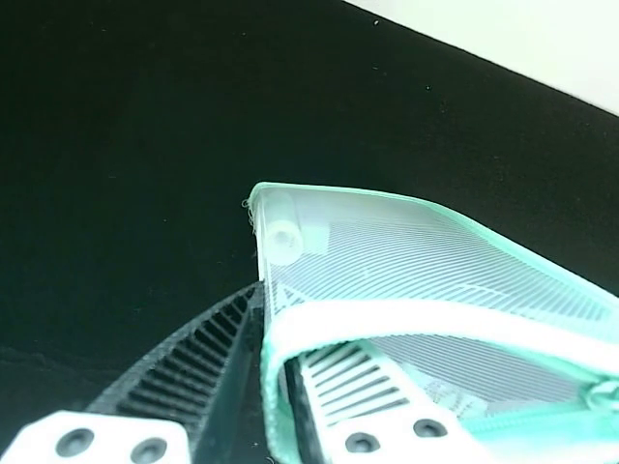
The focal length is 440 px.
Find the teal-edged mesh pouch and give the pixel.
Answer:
(416,280)

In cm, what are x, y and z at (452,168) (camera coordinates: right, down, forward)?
(10.0, -4.2, 30.7)

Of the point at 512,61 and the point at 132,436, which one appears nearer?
the point at 132,436

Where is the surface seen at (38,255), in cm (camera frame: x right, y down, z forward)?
(-15.8, 1.6, 25.6)

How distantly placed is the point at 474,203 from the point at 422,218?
57mm

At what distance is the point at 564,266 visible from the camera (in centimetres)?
30.8

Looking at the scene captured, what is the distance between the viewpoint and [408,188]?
0.981ft

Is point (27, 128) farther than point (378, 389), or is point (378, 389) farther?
point (27, 128)

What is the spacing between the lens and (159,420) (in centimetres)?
8.3

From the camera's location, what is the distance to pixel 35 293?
0.25 m

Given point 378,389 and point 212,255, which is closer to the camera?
point 378,389

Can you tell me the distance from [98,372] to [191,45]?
21.2 cm

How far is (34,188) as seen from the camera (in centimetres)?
26.2

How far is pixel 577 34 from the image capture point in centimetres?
33.0

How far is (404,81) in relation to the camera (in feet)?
1.03

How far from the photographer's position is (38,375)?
0.24 meters

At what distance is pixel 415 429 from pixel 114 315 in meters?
0.22

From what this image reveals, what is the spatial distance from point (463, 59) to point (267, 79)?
14.7 cm
